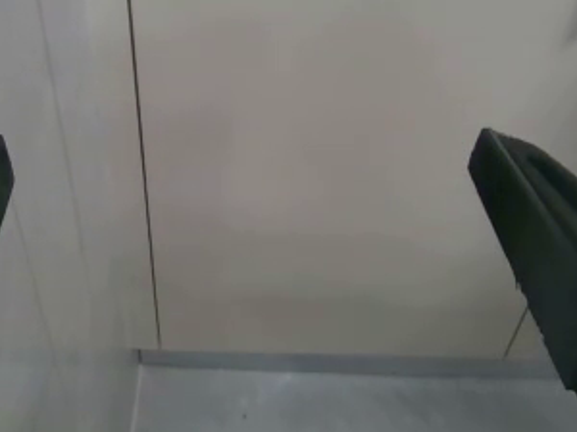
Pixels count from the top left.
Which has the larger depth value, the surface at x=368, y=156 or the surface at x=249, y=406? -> Looks like the surface at x=249, y=406.
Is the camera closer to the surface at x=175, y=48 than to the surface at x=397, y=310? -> yes
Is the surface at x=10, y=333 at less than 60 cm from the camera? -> yes
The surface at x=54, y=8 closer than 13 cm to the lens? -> no
